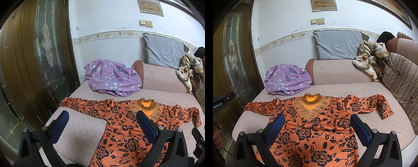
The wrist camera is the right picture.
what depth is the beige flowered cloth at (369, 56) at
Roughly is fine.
Approximately 65 centimeters.

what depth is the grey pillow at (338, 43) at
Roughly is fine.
Approximately 74 centimeters.

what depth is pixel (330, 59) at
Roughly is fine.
Approximately 81 centimeters.

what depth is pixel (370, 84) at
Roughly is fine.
Approximately 66 centimeters.

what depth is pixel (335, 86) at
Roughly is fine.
Approximately 71 centimeters.

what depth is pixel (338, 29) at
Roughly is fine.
Approximately 73 centimeters.

